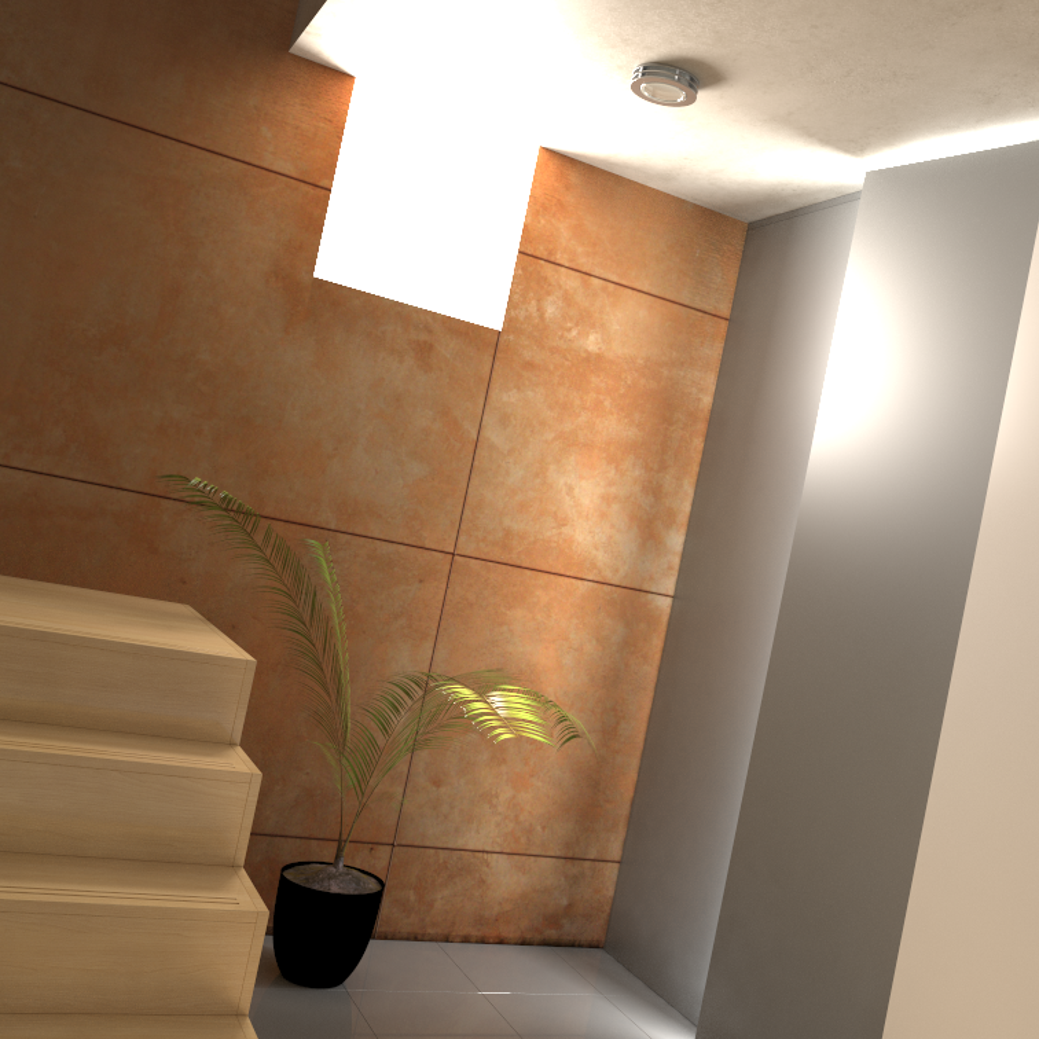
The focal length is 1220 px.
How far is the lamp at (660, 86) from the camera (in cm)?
313.2
